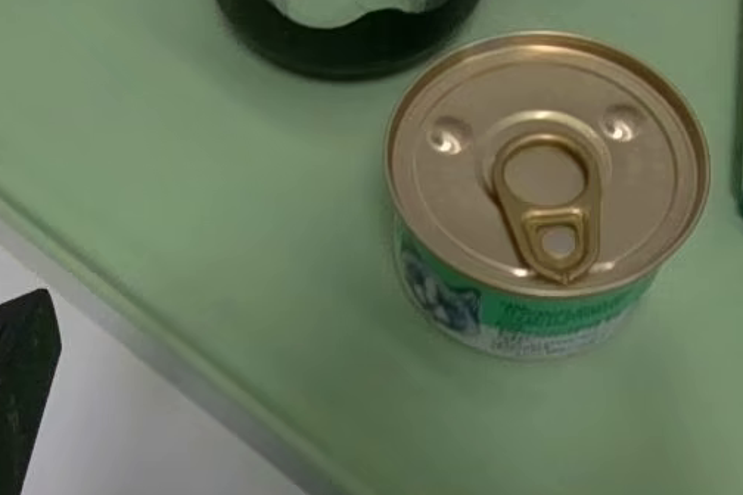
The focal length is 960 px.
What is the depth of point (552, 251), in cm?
19.0
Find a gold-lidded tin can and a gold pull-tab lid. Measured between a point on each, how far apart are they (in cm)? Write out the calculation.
Gold-lidded tin can: at (544, 151), depth ~ 20.1 cm
Gold pull-tab lid: at (557, 232), depth ~ 19.1 cm
Offset in the image plane ~ 1.8 cm
Depth offset = 20.1 - 19.1 = 1.0 cm
Total distance = sqrt(offset in the image plane**2 + depth offset**2) = sqrt(1.8**2 + 1.0**2) = 2.1 cm
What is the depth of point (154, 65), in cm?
25.7
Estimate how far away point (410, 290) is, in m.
0.220
